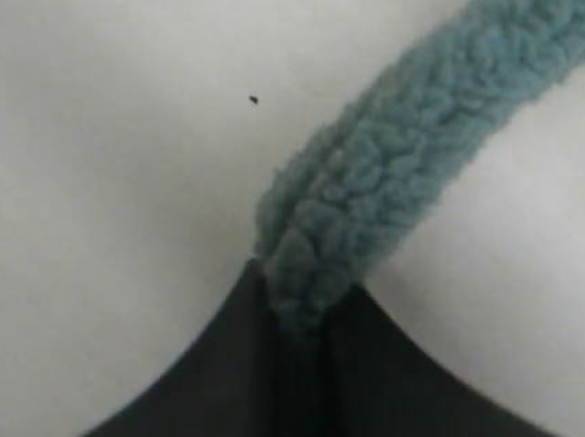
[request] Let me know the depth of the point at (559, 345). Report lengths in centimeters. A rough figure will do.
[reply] About 15 centimeters from the camera.
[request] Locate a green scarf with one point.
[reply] (449, 109)
